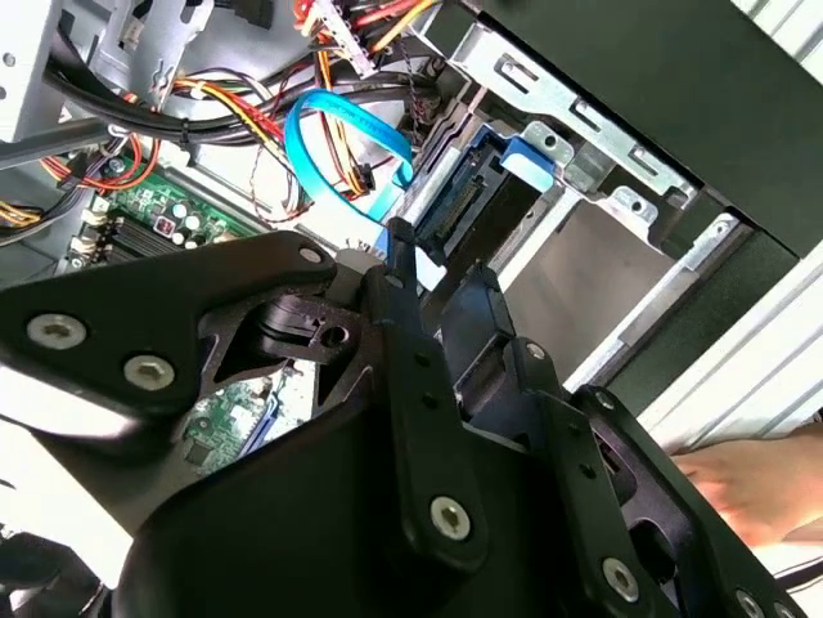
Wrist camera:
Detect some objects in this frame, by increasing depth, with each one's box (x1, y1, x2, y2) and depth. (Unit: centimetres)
black cable bundle: [44, 30, 437, 145], 19.8 cm
blue flat cable: [284, 90, 414, 224], 19.8 cm
orange wire: [318, 52, 365, 194], 23.7 cm
orange wire: [41, 135, 159, 191], 25.8 cm
black cable bundle: [0, 154, 108, 248], 29.5 cm
green circuit board: [109, 174, 260, 245], 30.6 cm
green circuit board: [185, 379, 271, 475], 38.0 cm

